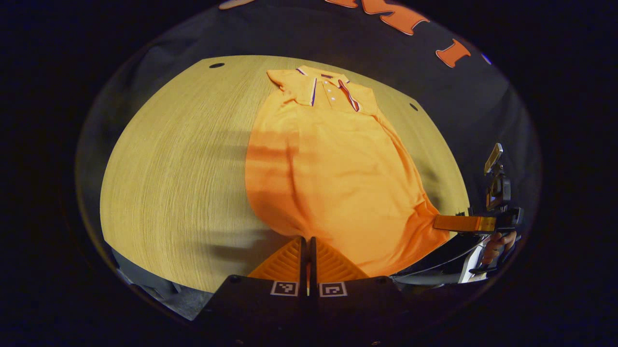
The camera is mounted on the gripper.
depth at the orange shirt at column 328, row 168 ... 8 inches
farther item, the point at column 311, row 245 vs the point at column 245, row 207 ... the point at column 245, row 207
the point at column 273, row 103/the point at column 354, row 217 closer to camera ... the point at column 354, row 217
